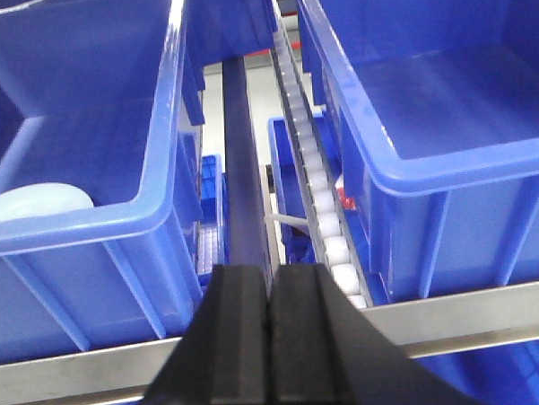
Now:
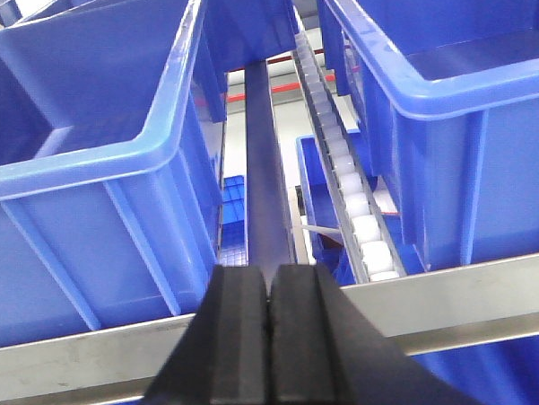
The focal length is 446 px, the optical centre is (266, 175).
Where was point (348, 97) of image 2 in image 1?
[324, 106]
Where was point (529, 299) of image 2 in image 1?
[475, 324]
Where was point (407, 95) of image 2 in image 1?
[382, 172]
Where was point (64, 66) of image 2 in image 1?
[37, 57]
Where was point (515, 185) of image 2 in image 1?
[470, 239]
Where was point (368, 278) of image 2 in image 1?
hidden
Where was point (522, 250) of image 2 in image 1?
[472, 285]
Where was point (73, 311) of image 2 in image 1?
[65, 337]
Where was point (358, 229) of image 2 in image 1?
[329, 250]
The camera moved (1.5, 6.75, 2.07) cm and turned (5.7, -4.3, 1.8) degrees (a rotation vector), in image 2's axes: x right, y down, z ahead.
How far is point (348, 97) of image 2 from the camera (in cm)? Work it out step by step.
Same point in image 1: (324, 106)
Lens distortion: small
With the camera's turn undone = (324, 106) rotated by (-5.7, 4.3, -1.8) degrees = (356, 148)
Shift in y = 148 - 97 = 51 px
Pixels from centre = 148 - 175 = -27 px
Depth = (focal length * move down - pixels from centre * move ahead) / shift = (446 * 6.75 - (-27) * 2.07) / 51 = (3010.5 - (-55.89)) / 51 = 3066.39 / 51 = 60.1 cm
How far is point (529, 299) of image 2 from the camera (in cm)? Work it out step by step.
Same point in image 1: (475, 324)
Lens distortion: small
With the camera's turn undone = (475, 324) rotated by (-5.7, 4.3, -1.8) degrees = (533, 375)
Shift in y = 375 - 299 = 76 px
Pixels from centre = 375 - 175 = 200 px
Depth = (focal length * move down - pixels from centre * move ahead) / shift = (446 * 6.75 - 200 * 2.07) / 76 = (3010.5 - 414) / 76 = 2596.5 / 76 = 34.2 cm
